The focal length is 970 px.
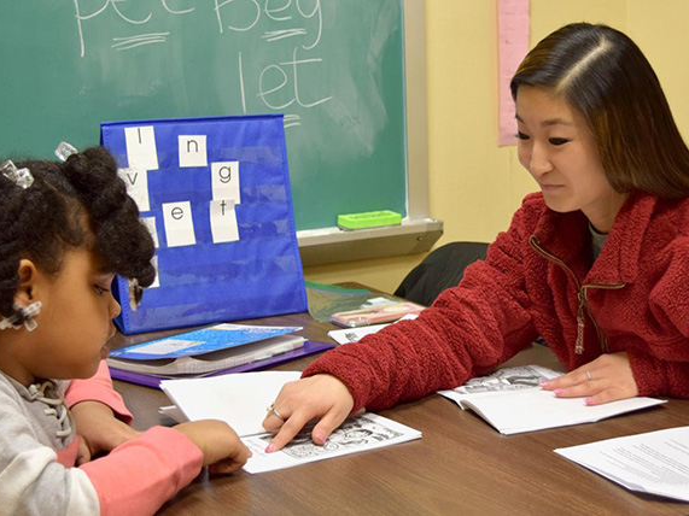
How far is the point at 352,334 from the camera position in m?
1.82

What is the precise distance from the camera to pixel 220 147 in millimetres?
2042

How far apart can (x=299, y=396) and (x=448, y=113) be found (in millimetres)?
1555

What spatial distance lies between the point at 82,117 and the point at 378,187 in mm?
809

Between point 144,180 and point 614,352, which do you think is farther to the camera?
point 144,180

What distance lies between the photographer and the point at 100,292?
110 cm

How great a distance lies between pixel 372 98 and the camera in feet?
8.46

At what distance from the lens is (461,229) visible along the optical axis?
280 centimetres

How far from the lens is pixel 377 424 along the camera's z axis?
134 cm

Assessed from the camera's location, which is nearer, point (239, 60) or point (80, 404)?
point (80, 404)

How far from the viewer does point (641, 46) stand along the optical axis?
284cm

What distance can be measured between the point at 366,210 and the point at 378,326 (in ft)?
2.61

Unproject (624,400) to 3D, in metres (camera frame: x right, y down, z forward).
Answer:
(0.40, 0.20, 1.37)

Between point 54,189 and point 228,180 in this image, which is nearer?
point 54,189

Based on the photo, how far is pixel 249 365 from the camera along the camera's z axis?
1.62 metres

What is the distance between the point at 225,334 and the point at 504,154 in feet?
4.31

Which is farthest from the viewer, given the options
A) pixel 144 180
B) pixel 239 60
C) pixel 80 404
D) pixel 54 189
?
pixel 239 60

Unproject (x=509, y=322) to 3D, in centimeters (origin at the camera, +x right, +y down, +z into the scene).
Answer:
(27, 11, 158)

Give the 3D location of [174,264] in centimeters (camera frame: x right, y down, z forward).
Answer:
(-35, 1, 199)

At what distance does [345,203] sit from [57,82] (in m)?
0.80

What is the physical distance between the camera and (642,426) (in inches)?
50.5

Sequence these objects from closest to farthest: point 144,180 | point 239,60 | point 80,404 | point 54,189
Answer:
point 54,189 < point 80,404 < point 144,180 < point 239,60

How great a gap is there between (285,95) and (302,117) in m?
0.07
